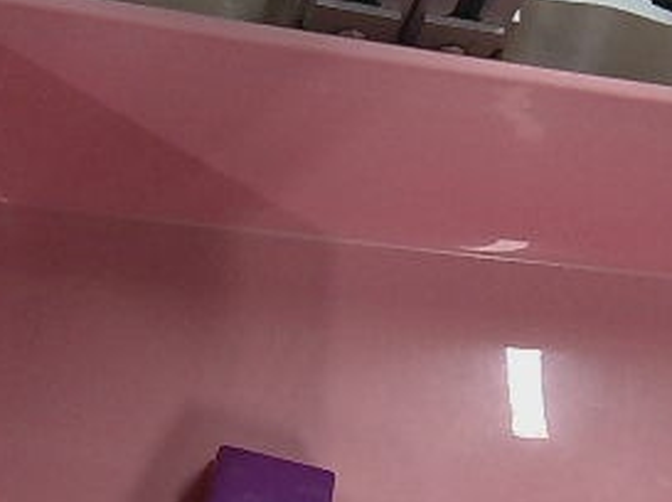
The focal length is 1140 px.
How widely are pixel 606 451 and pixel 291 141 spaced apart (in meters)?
0.135

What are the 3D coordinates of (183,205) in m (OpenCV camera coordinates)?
(-0.043, -0.013, 0.329)

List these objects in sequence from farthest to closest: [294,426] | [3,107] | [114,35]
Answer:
[294,426]
[3,107]
[114,35]

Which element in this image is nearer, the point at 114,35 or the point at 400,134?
the point at 114,35

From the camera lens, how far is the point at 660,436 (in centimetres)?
34.2

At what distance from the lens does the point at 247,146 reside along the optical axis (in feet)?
0.968

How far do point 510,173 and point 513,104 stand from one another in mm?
36

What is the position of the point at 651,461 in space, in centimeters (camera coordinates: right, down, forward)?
(9.5, 6.3, 33.9)

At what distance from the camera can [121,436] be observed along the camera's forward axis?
12.40 inches

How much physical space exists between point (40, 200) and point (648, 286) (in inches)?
7.34

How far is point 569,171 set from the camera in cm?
29.8

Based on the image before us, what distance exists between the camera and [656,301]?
35.7cm

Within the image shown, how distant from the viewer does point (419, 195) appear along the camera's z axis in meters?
0.317

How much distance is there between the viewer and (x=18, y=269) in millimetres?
325

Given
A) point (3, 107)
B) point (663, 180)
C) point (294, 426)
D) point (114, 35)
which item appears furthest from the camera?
point (294, 426)

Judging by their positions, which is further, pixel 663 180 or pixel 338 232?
pixel 338 232

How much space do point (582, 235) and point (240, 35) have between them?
0.440 feet

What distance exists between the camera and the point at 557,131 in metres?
0.280

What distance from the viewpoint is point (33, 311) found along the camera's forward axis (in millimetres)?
322

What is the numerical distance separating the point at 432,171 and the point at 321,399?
0.075 meters

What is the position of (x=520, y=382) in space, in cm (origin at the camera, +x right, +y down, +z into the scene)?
(5.5, 3.9, 34.0)

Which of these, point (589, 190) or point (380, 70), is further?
point (589, 190)

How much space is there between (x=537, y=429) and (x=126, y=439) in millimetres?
118
